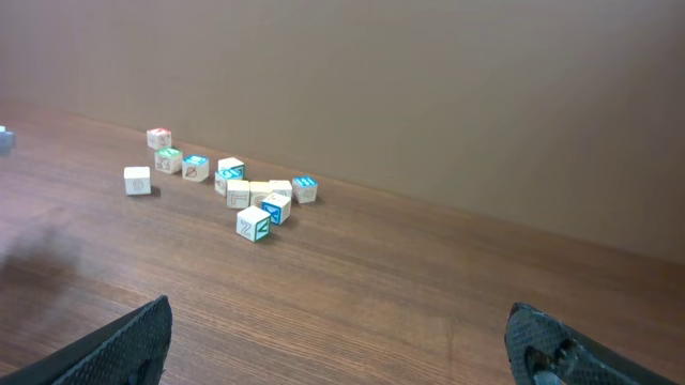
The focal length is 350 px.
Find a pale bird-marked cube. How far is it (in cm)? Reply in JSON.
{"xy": [253, 222], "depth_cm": 41.9}
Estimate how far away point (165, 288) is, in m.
0.338
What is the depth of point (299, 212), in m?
0.517
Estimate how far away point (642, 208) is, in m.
0.566
